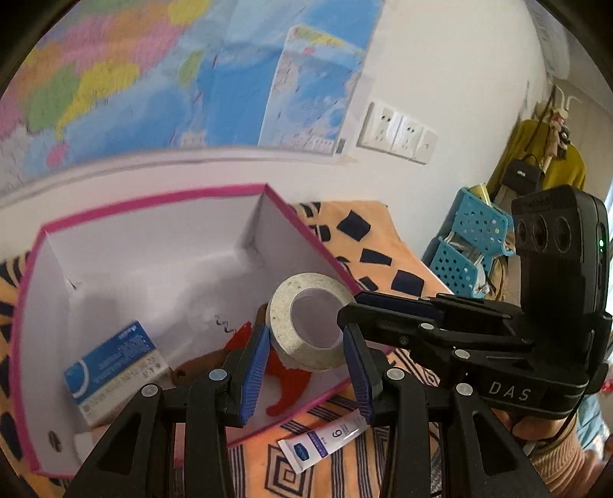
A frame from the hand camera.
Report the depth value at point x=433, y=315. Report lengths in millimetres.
131 millimetres
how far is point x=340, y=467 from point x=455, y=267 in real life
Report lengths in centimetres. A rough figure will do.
83 centimetres
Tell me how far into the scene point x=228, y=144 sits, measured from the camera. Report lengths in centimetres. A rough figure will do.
26 centimetres
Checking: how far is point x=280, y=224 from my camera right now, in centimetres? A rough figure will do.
27 centimetres
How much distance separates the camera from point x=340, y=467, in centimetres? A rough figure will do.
17 centimetres
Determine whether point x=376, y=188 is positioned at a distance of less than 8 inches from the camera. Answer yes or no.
no
